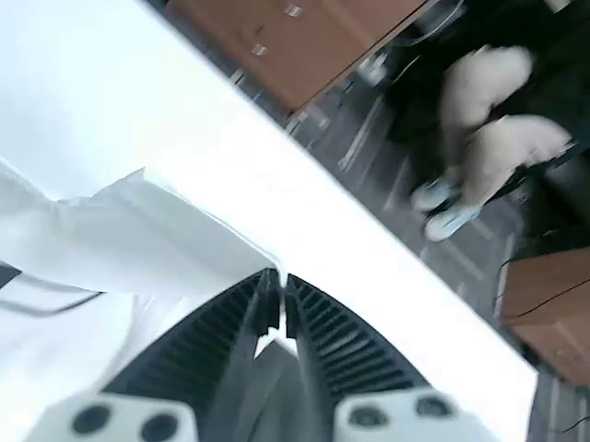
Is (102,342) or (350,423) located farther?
(102,342)

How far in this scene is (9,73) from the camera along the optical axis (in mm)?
298

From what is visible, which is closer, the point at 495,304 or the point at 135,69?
the point at 135,69

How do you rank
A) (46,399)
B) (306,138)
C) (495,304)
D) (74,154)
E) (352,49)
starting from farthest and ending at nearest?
(495,304)
(306,138)
(352,49)
(74,154)
(46,399)

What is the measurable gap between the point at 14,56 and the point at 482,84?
106.3 cm

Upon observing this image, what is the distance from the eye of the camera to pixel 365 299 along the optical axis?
1.361 feet

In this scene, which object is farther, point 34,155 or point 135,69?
point 135,69

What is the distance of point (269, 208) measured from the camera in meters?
0.38

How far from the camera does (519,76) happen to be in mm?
1072

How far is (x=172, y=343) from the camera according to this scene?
0.10 meters

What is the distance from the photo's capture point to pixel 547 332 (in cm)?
137.4

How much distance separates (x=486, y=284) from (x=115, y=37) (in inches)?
61.49

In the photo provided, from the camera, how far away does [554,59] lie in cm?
106.0

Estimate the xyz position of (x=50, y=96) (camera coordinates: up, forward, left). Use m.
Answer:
(0.093, 0.309, 0.187)

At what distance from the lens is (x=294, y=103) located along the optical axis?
4.153ft

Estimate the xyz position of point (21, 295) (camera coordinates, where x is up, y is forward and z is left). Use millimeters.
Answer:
(-48, 268, 181)

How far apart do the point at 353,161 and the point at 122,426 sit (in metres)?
1.37

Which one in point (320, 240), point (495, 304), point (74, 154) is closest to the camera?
point (74, 154)

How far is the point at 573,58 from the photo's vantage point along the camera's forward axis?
1.02 m

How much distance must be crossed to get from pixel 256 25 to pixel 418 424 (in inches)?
46.13

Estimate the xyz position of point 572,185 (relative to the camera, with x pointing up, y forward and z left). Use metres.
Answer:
(0.134, 1.556, -1.005)

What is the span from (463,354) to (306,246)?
22.7cm

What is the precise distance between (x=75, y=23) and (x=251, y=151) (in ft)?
0.57
